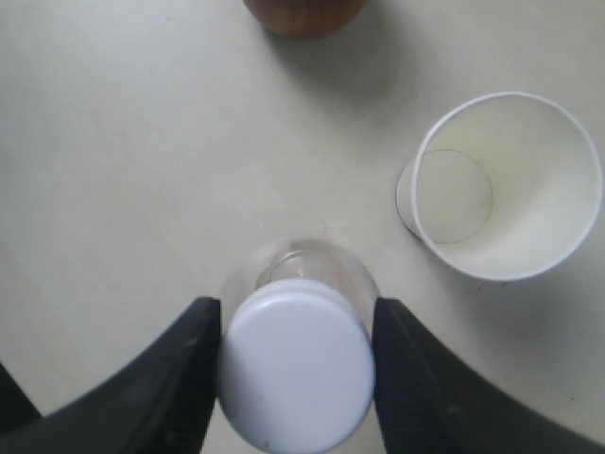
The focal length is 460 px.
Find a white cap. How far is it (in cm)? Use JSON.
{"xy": [282, 387], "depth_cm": 7.7}
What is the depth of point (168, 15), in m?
0.272
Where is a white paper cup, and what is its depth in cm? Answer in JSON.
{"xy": [501, 186], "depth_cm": 25.3}
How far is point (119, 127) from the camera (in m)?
0.272
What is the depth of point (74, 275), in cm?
27.1
